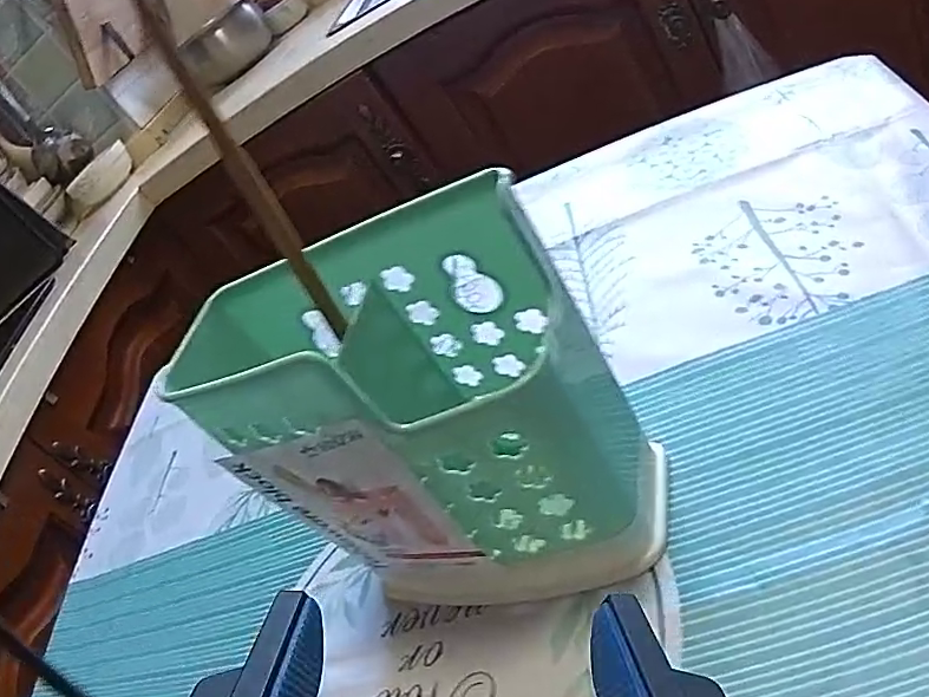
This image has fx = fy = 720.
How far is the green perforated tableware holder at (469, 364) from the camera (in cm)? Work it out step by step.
Real span ≈ 14.7 cm
Edge pixels: (314, 246), (500, 600)
Apparent span = √((500 - 314)² + (600 - 246)²) = 400 px
Depth = focal length × real span / apparent span = 720 × 14.7 / 400 = 26.5 cm
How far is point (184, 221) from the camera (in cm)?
88.3
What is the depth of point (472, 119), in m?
0.786
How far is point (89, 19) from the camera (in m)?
0.827
